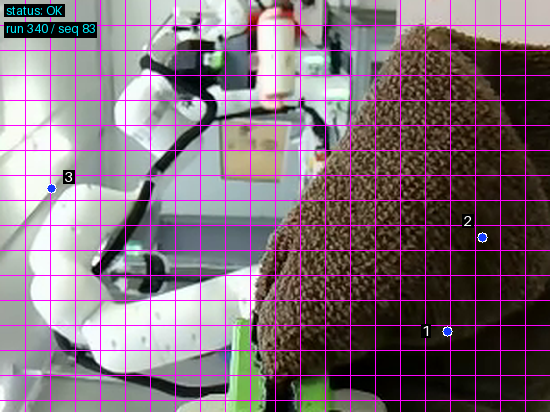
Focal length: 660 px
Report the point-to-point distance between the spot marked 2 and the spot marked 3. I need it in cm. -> Approximately 471.9 centimetres
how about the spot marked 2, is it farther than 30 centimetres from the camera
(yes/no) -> No
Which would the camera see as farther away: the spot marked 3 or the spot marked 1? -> The spot marked 3
